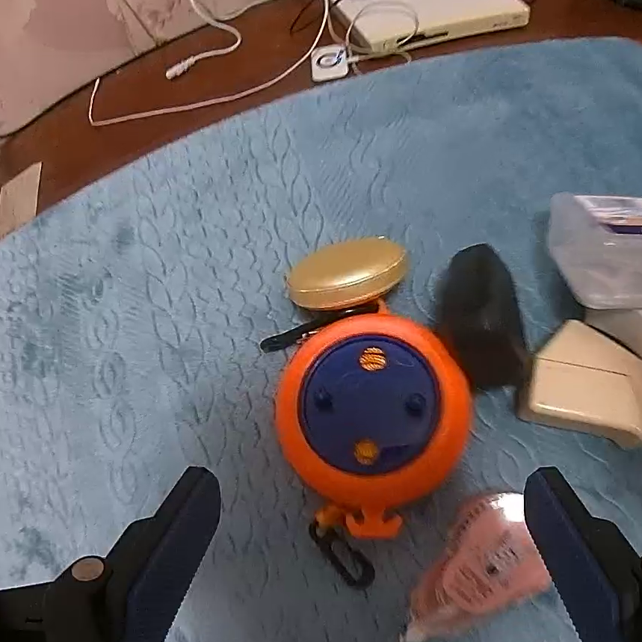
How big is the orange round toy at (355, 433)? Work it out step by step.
True size ≈ 7.2 cm
Endpoints: (292, 466), (464, 378)
Size in the image = √((464 - 292)² + (466 - 378)²) = 193 px
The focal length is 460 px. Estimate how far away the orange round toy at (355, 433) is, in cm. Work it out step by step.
Depth = focal length · true size / size in the image = 460 · 7.2 / 193 = 17.2 cm
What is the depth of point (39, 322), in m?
0.233
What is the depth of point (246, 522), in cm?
19.1
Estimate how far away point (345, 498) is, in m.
0.164
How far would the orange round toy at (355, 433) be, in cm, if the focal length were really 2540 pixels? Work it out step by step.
Depth = focal length · true size / size in the image = 2540 · 7.2 / 193 = 94.8 cm
